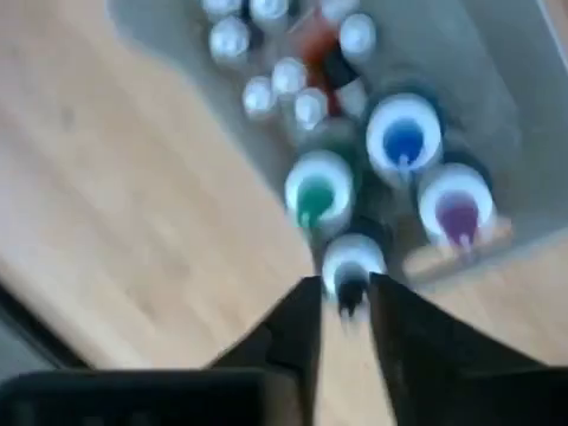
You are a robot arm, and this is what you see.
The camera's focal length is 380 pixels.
As far as I can tell, pixel (522,360) is 0.06 meters from the camera.
Looking at pixel (260,375) and pixel (542,342), the camera sits closer to pixel (260,375).
The distance between the lens and pixel (188,157) is 0.27 meters.
